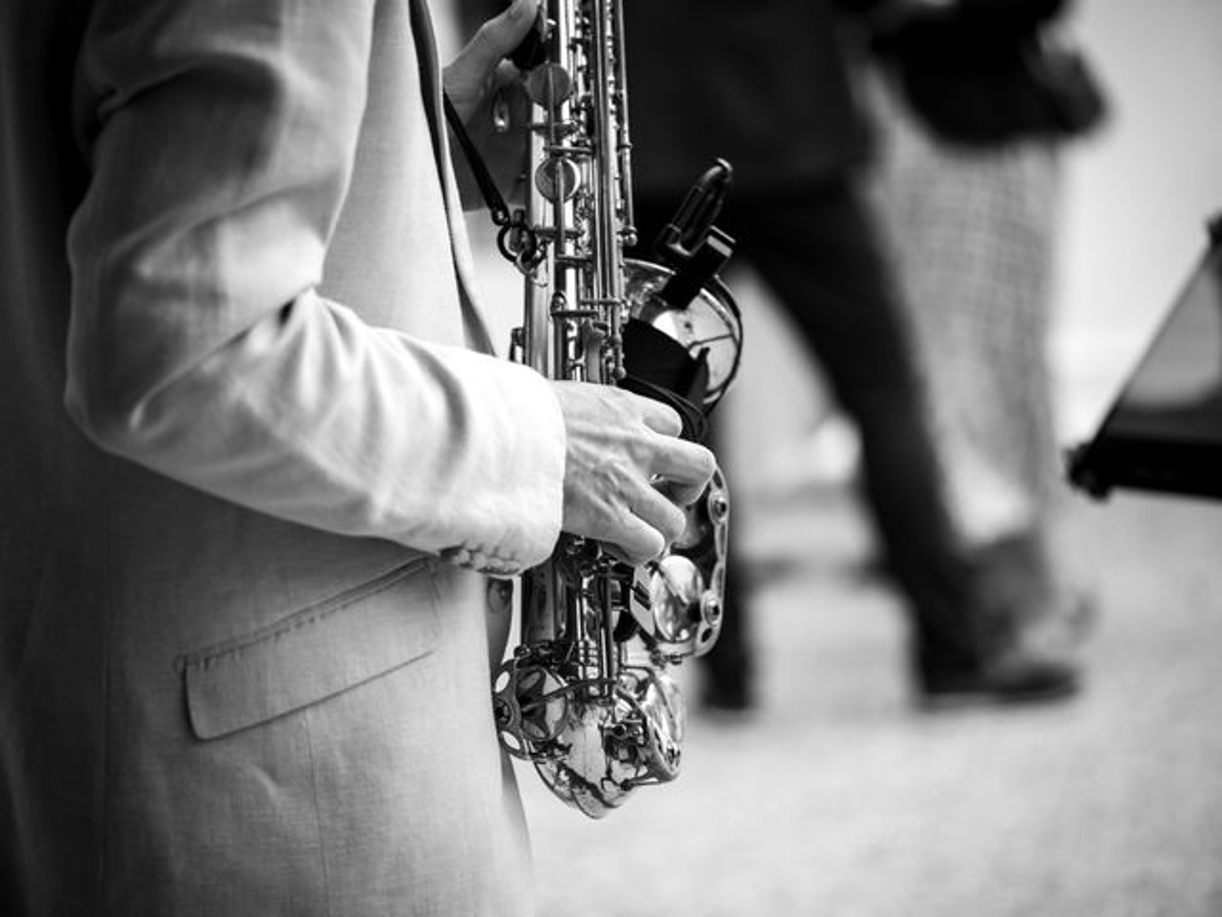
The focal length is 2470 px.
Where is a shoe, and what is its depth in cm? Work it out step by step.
Location: (1001, 682)
Edge pixels: (919, 690), (1079, 675)
Apparent span = sqrt((1079 - 919)**2 + (690 - 675)**2) = 161 px
Physical span ~ 23.7 cm
Depth = focal length * physical span / apparent span = 2470 * 23.7 / 161 = 363.6 cm
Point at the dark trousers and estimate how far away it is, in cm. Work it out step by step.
Location: (869, 392)
Edge pixels: (797, 193), (927, 667)
Apparent span = sqrt((927 - 797)**2 + (667 - 193)**2) = 492 px
Physical span ~ 72.0 cm
Depth = focal length * physical span / apparent span = 2470 * 72.0 / 492 = 361.5 cm
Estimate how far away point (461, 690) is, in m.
1.780
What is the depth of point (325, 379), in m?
1.670
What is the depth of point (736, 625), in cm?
360.8
